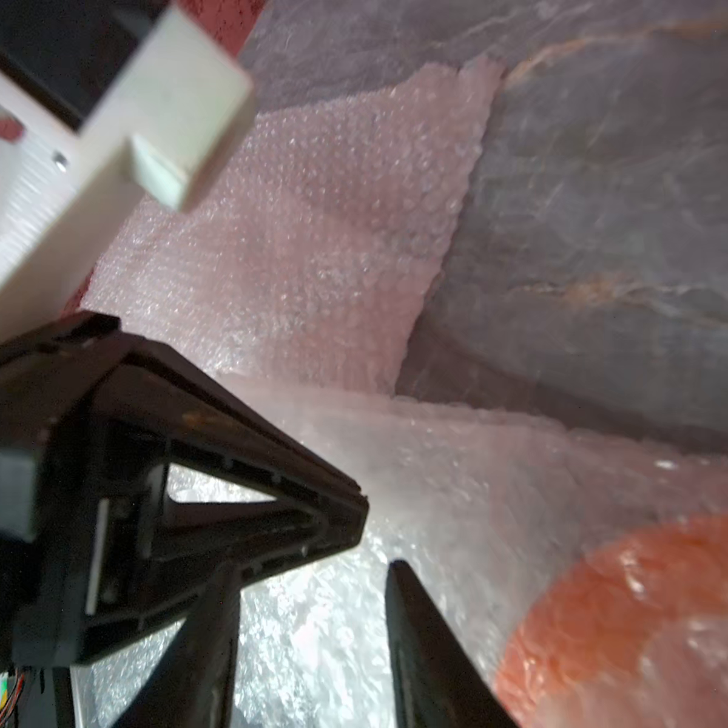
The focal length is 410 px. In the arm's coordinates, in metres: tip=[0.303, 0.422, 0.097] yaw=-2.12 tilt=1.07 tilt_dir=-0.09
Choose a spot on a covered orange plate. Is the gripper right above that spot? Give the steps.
Covered orange plate: pixel (707, 598)
Going straight down, the gripper lands at: (444, 580)
Error right in the image ≈ 0.072 m
Error up in the image ≈ -0.001 m
Image right, in the arm's axes = (cos(yaw), sin(yaw)) = (cos(-2.12), sin(-2.12)) = (-0.522, -0.853)
Image up, in the arm's axes = (-sin(yaw), cos(yaw)) = (0.853, -0.522)
Move = error right · image right + error up · image up = 0.072 · (-0.522, -0.853) + (-0.001) · (0.853, -0.522) = (-0.038, -0.061) m
Target = tip + move = (0.303, 0.422) + (-0.038, -0.061) = (0.265, 0.361) m
Distance to move = √((-0.038)² + (-0.061)²) = 0.072 m
Lined up (within 0.02 m)? 0.072 ≥ 0.02, so no
